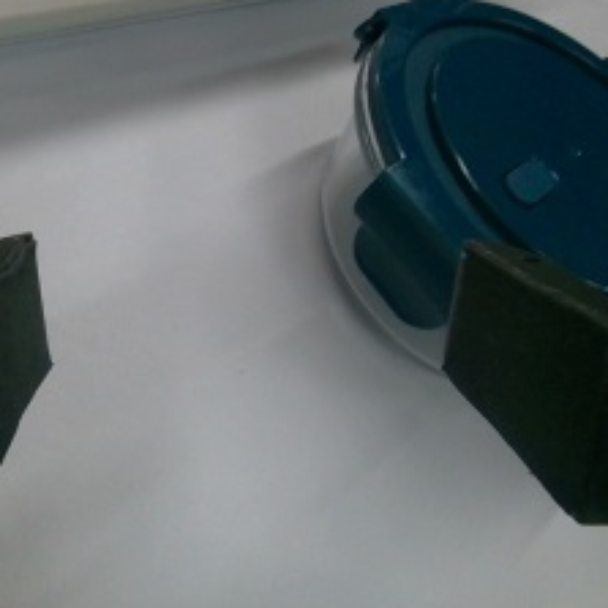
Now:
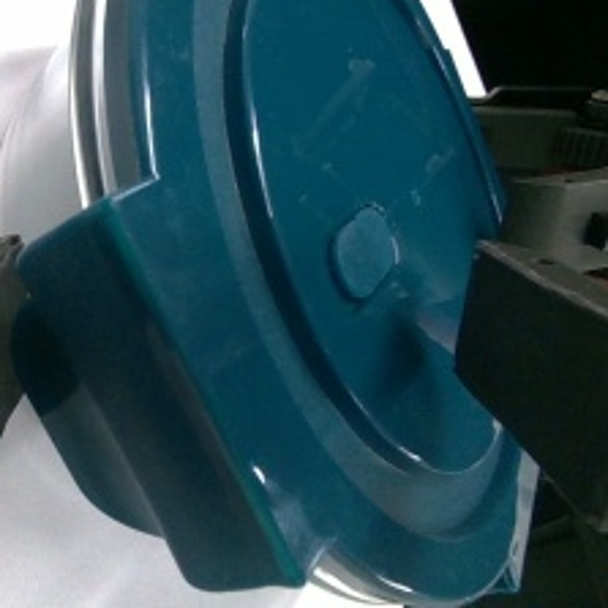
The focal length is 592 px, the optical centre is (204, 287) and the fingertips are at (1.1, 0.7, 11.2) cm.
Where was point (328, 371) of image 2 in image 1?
[515, 238]
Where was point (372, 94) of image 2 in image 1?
[527, 105]
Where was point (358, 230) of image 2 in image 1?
[523, 171]
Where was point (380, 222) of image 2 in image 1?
[542, 167]
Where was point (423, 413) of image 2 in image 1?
[596, 266]
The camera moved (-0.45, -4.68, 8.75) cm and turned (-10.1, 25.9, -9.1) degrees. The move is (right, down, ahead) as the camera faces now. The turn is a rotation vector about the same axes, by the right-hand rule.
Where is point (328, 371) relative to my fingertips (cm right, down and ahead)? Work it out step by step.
In image 1: (515, 238)
Lens distortion: small
Without the rotation = (515, 238) rotated by (10.1, -25.9, 9.1) degrees = (238, 167)
Disparity in y = 167 - 371 = -204 px
Pixels from centre = 167 - 287 = -120 px
Depth = (focal length · move down - pixels from centre · move ahead) / disparity = (592 · (-4.68) - (-120) · 8.75) / (-204) = (-2770.56 - (-1050)) / (-204) = -1720.56 / (-204) = 8.4 cm
Right of the camera = (x - centre x) · depth / focal length = (328 - 204) · 8.4 / 592 = 1.8 cm
Down from the camera = (y - centre y) · depth / focal length = (371 - 287) · 8.4 / 592 = 1.2 cm
From the fingertips = (right, down, depth) - fingertips = (1.8, 1.2, 8.4) - (1.1, 0.7, 11.2) = (0.7, 0.5, -2.8) cm
Between the fingers? maybe
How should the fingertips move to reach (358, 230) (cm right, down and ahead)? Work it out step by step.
In image 1: (523, 171)
Lens distortion: small
Without the rotation = (523, 171) rotated by (10.1, -25.9, 9.1) degrees = (256, 107)
Disparity in y = 107 - 230 = -123 px
Pixels from centre = 107 - 287 = -180 px
Depth = (focal length · move down - pixels from centre · move ahead) / disparity = (592 · (-4.68) - (-180) · 8.75) / (-123) = (-2770.56 - (-1575)) / (-123) = -1195.56 / (-123) = 9.7 cm
Right of the camera = (x - centre x) · depth / focal length = (358 - 204) · 9.7 / 592 = 2.5 cm
Down from the camera = (y - centre y) · depth / focal length = (230 - 287) · 9.7 / 592 = -0.9 cm
From the fingertips = (right, down, depth) - fingertips = (2.5, -0.9, 9.7) - (1.1, 0.7, 11.2) = (1.4, -1.6, -1.5) cm
Between the fingers? no
